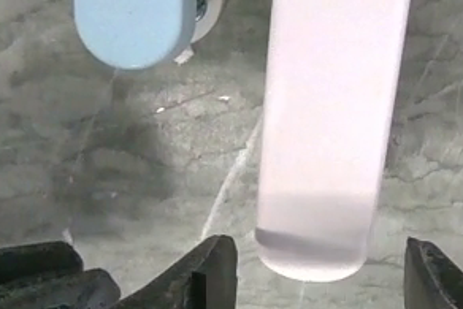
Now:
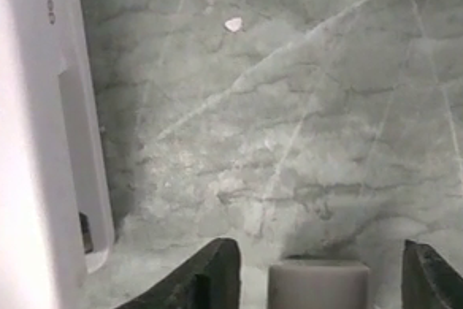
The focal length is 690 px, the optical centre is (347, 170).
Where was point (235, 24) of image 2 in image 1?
out of view
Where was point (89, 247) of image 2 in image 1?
hidden
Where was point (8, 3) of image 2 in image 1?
out of view
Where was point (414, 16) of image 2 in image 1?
out of view
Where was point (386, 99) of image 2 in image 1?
out of view
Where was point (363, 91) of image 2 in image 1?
out of view
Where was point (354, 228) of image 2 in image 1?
out of view
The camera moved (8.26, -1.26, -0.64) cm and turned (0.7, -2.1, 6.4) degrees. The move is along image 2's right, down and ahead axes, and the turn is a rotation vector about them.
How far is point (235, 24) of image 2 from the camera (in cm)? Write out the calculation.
Same point in image 1: out of view, so can't triangulate
Depth: about 18.1 cm
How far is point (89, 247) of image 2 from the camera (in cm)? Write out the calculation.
Same point in image 1: hidden, so can't triangulate
Depth: about 19.4 cm
